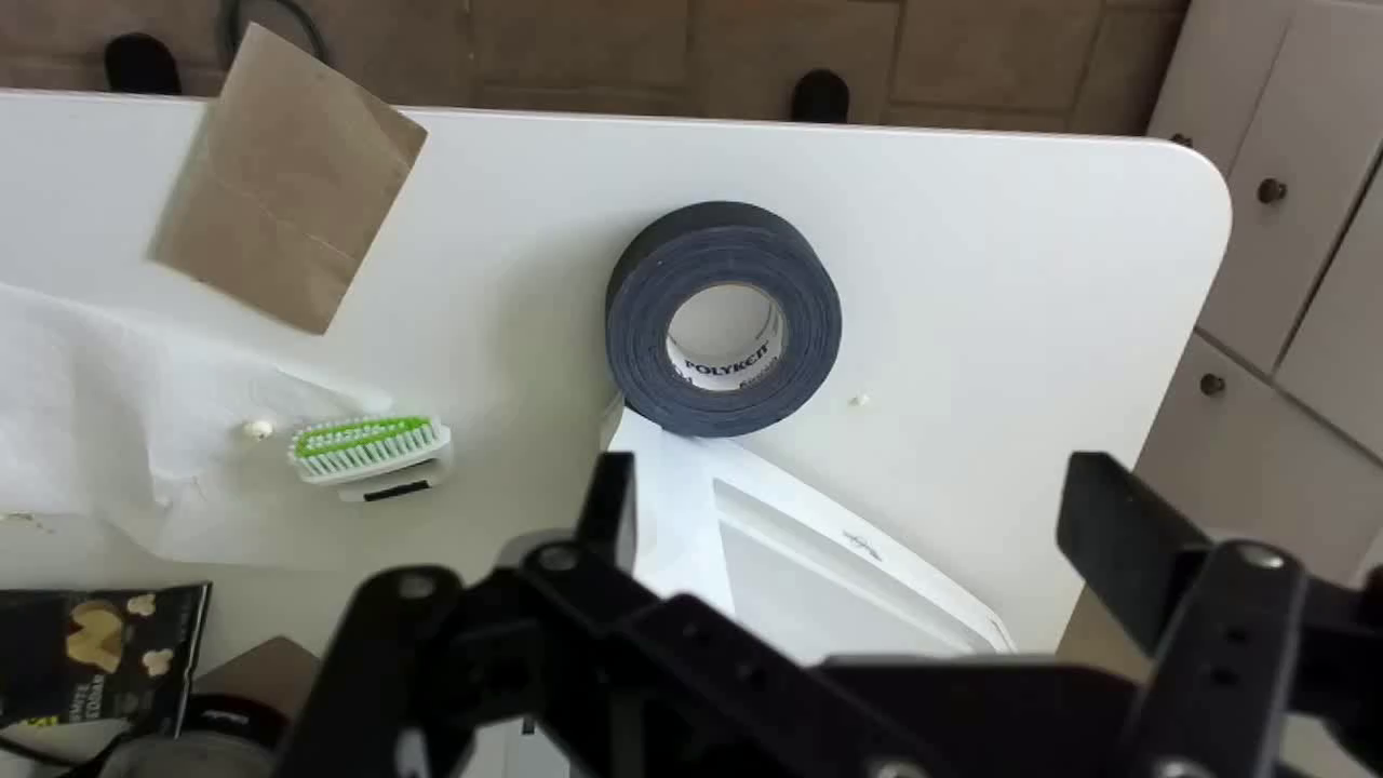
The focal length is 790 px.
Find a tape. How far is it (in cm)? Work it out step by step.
Location: (717, 244)
Edge pixels: (606, 319), (841, 319)
Apparent size = 841 - 606 = 235 px
Physical size ≈ 15.0 cm
Distance = focal length · physical size / apparent size = 790 · 15.0 / 235 = 50.4 cm
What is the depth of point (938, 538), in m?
0.69
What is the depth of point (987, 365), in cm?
60.5
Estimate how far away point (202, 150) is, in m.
0.47
